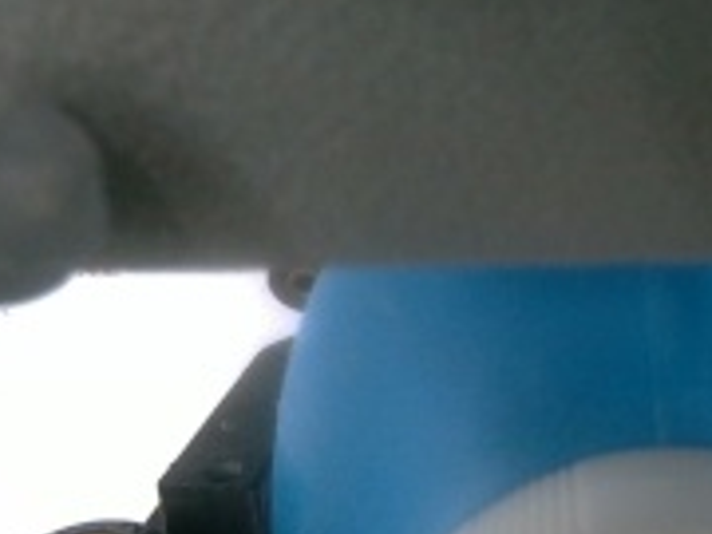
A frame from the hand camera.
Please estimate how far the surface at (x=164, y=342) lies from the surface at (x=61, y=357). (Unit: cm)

About 3.9 centimetres

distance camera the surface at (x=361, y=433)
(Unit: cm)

About 7.4 centimetres

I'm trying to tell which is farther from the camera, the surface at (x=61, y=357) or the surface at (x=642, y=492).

The surface at (x=61, y=357)

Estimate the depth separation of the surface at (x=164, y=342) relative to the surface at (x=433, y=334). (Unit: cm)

About 26.2 centimetres

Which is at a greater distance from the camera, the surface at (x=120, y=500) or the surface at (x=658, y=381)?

The surface at (x=120, y=500)

